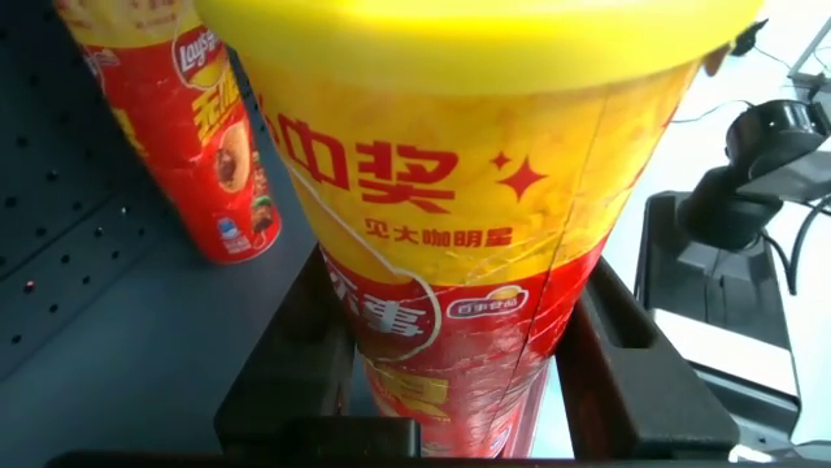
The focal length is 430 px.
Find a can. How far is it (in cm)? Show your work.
Pixel: (213, 130)
Edges: (130, 142), (237, 83)
Size in pixels = √((237 - 130)² + (142 - 83)²) = 122 px
Physical size ≈ 6.8 cm
Depth = focal length × physical size / size in pixels = 430 × 6.8 / 122 = 24.0 cm
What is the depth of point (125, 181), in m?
0.304
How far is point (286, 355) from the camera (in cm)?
7.9
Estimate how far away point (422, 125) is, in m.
0.044
